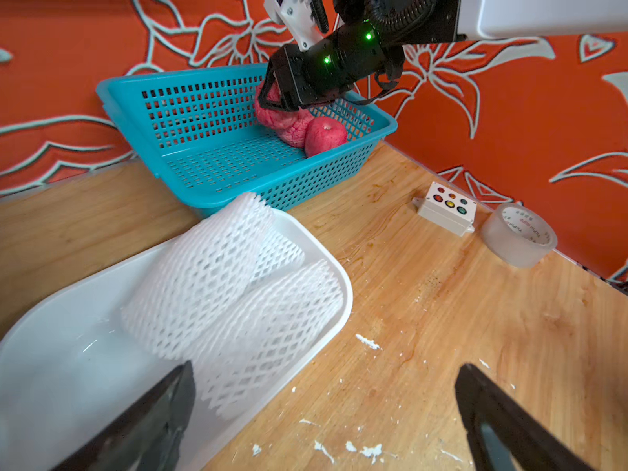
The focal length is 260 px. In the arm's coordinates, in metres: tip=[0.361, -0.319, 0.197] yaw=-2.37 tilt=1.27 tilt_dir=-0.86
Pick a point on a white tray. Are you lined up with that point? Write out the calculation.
White tray: at (70, 370)
Going straight down, the gripper lands at: (288, 456)
Error right in the picture: about -0.184 m
Error up in the picture: about 0.046 m
Picture right, in the arm's axes = (cos(yaw), sin(yaw)) = (cos(-2.37), sin(-2.37)) = (-0.717, -0.697)
Picture up, in the arm's axes = (-sin(yaw), cos(yaw)) = (0.697, -0.717)
Move = error right * picture right + error up * picture up = -0.184 * (-0.717, -0.697) + 0.046 * (0.697, -0.717) = (0.164, 0.095) m
Goal = tip + move = (0.361, -0.319) + (0.164, 0.095) = (0.525, -0.224) m
Length of the move = sqrt(0.164^2 + 0.095^2) = 0.190 m
Lined up (within 0.02 m)? 0.190 >= 0.02, so no
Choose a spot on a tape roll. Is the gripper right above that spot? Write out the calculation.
Tape roll: at (520, 238)
Going straight down, the gripper lands at: (288, 456)
Error right in the picture: about 0.319 m
Error up in the picture: about 0.241 m
Picture right, in the arm's axes = (cos(yaw), sin(yaw)) = (cos(-2.37), sin(-2.37)) = (-0.717, -0.697)
Picture up, in the arm's axes = (-sin(yaw), cos(yaw)) = (0.697, -0.717)
Move = error right * picture right + error up * picture up = 0.319 * (-0.717, -0.697) + 0.241 * (0.697, -0.717) = (-0.061, -0.395) m
Goal = tip + move = (0.361, -0.319) + (-0.061, -0.395) = (0.300, -0.714) m
Length of the move = sqrt((-0.061)^2 + (-0.395)^2) = 0.400 m
Lined up (within 0.02 m)? 0.400 >= 0.02, so no
